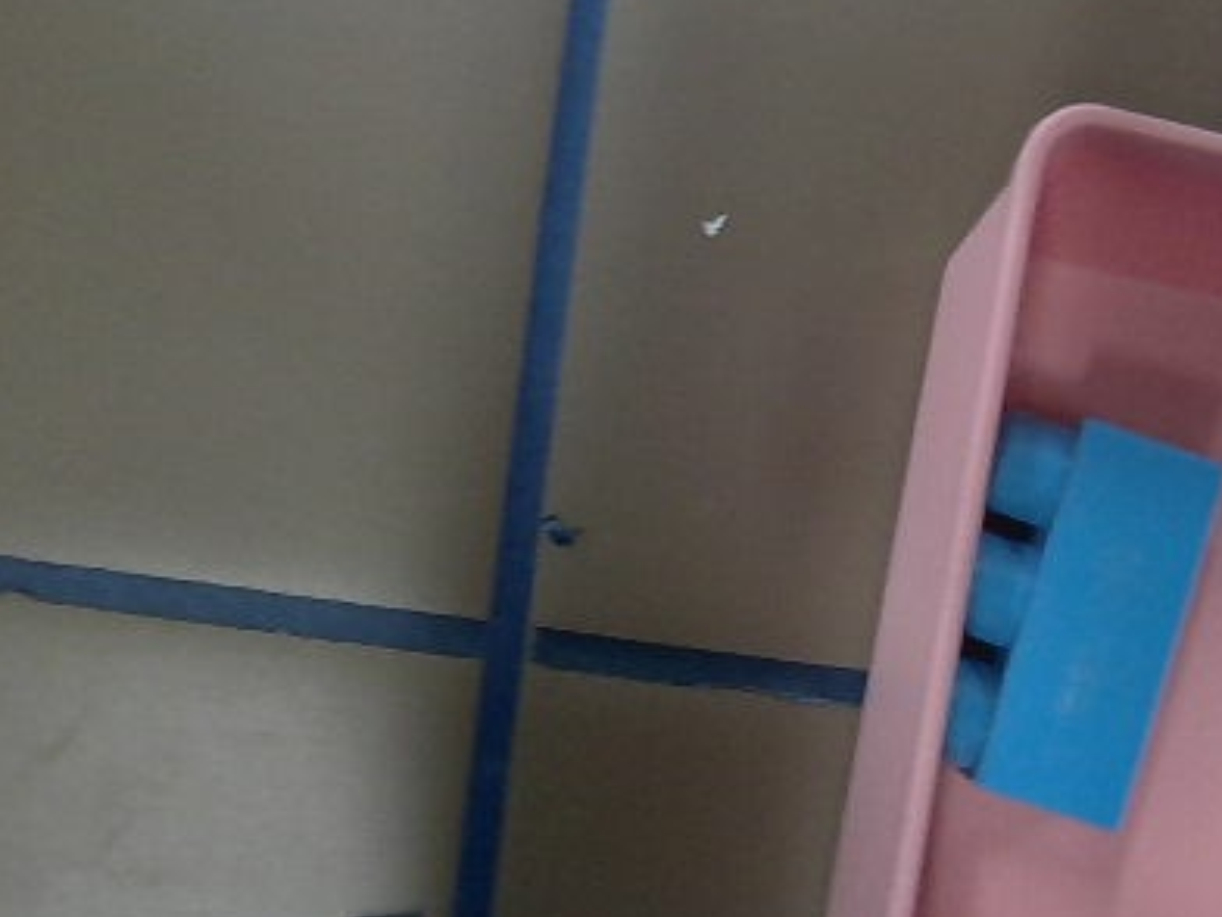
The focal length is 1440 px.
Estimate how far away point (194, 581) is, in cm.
36.7
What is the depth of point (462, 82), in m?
0.38
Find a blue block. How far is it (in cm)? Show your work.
Location: (1130, 503)
Edges: (1022, 799), (1121, 428)
Span in the image = √((1121 − 1022)² + (799 − 428)²) = 384 px
Actual span ≈ 9.3 cm
Depth = focal length × actual span / span in the image = 1440 × 9.3 / 384 = 34.9 cm
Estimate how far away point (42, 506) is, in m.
0.36
